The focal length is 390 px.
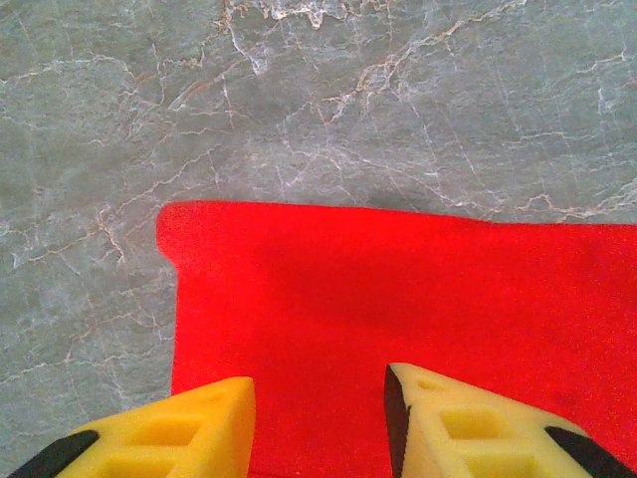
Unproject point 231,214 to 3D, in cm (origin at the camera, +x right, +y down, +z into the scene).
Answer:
(-2.9, -0.9, 13.9)

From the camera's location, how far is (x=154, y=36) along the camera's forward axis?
0.143m

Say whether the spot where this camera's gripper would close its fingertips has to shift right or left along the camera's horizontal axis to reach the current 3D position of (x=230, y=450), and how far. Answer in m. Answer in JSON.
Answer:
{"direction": "left", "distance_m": 0.017}

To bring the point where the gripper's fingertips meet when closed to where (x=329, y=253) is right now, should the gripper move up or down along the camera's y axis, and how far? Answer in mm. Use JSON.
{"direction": "up", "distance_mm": 30}

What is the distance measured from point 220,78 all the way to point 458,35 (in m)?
0.081

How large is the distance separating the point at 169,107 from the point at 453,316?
124 millimetres

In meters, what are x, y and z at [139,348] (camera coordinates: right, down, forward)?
(-0.067, 0.041, 0.149)

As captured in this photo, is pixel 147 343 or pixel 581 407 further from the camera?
pixel 147 343

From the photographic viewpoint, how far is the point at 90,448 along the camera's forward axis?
61mm

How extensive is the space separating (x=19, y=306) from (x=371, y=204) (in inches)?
5.80

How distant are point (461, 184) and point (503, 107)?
0.090 feet

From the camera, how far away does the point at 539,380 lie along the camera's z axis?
0.122 m

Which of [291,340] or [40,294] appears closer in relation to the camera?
[291,340]

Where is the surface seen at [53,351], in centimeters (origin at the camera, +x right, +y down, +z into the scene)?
(-10.5, 4.5, 15.6)

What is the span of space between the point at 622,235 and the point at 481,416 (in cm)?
8.5

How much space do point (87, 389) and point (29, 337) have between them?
33mm

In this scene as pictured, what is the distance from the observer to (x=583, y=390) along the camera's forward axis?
4.71 inches

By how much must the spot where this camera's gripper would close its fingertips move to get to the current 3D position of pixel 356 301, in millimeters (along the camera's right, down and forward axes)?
(13, -14, 37)

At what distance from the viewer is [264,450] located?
0.136 m

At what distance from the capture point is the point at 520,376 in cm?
12.3

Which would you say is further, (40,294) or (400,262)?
(40,294)

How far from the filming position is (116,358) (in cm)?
15.1

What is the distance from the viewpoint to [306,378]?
13.4 centimetres

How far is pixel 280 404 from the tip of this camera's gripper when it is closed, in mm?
49

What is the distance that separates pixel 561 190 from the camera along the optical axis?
4.75 inches
